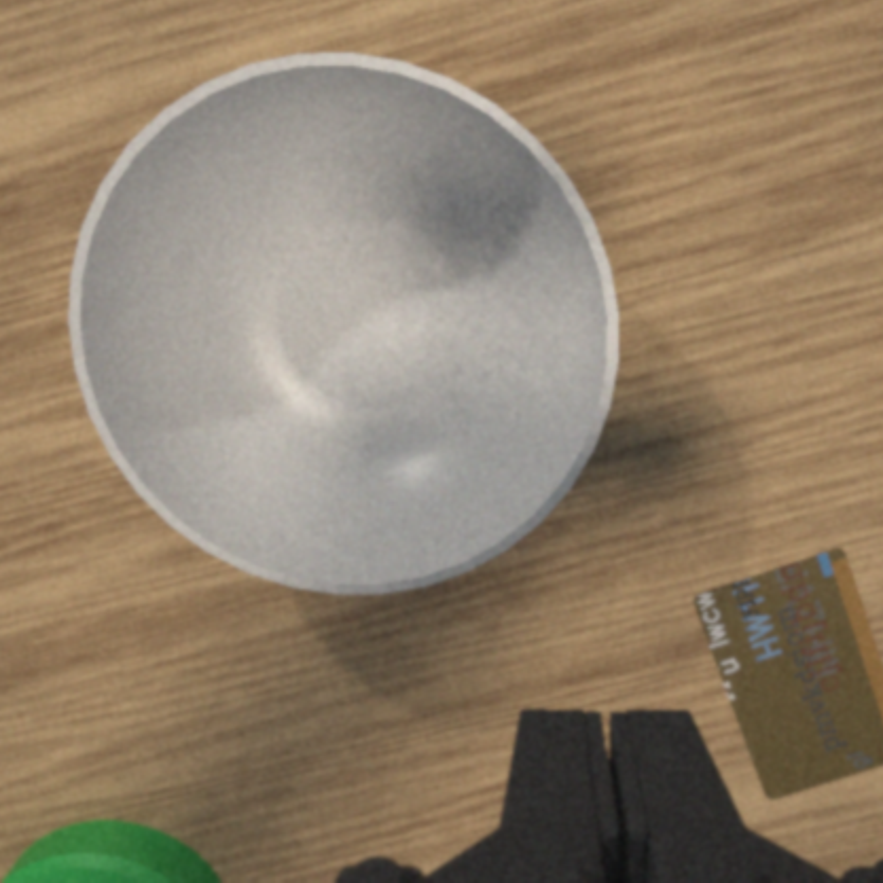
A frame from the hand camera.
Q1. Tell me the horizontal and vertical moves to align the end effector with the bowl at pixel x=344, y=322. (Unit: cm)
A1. left by 6.7 centimeters, then up by 2.7 centimeters

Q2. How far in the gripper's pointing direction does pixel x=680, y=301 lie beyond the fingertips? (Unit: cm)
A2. 19.1 centimeters

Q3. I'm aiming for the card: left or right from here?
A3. right

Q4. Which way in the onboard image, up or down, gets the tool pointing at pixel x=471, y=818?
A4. down

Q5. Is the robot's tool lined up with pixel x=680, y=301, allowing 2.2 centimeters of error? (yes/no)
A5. no

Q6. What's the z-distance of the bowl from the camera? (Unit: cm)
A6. 29.2 centimeters

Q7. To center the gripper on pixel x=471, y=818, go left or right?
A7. left

